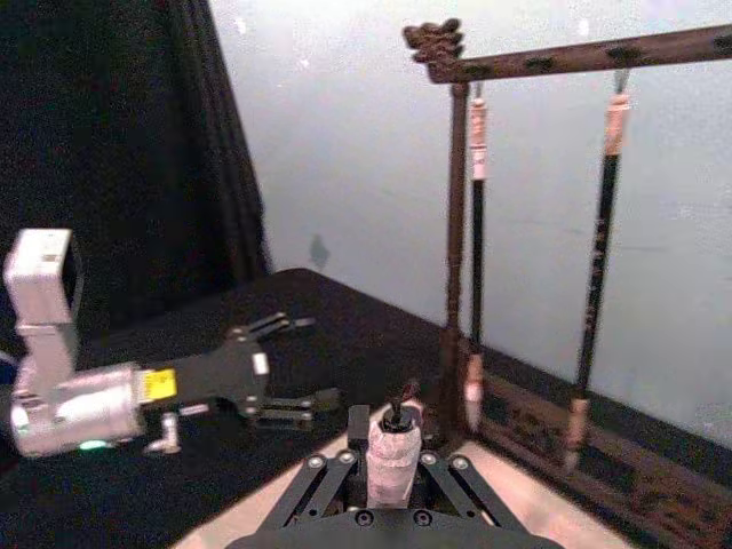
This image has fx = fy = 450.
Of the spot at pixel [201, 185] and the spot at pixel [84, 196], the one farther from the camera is the spot at pixel [201, 185].
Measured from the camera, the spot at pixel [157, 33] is 31.2 inches away.
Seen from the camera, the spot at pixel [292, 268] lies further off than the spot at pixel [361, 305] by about 8.6 inches.
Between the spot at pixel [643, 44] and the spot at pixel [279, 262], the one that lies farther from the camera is the spot at pixel [279, 262].
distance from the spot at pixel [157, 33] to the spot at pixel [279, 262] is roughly 19.0 inches
